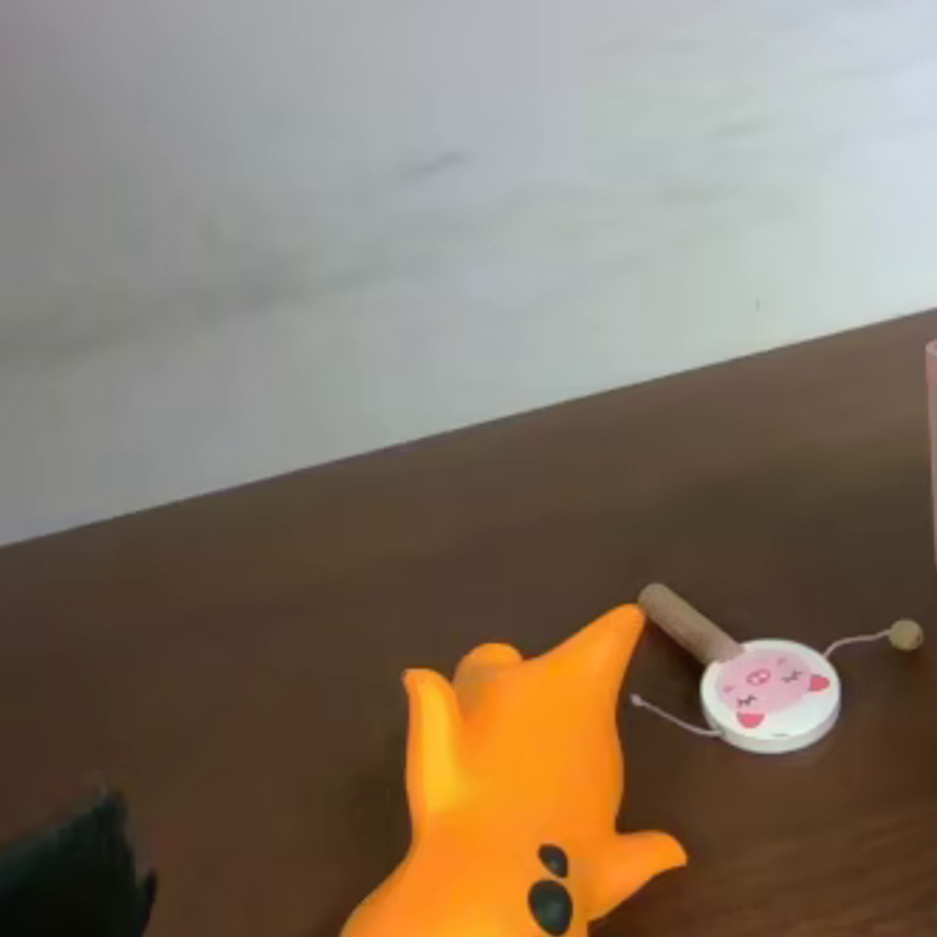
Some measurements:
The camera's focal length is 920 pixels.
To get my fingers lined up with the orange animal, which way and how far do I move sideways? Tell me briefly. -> Looks like 2.9cm to the left.
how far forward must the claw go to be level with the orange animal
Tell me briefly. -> 7.6cm from the fingertips.
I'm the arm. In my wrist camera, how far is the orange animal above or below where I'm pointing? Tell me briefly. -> Estimate: 10.9cm down.
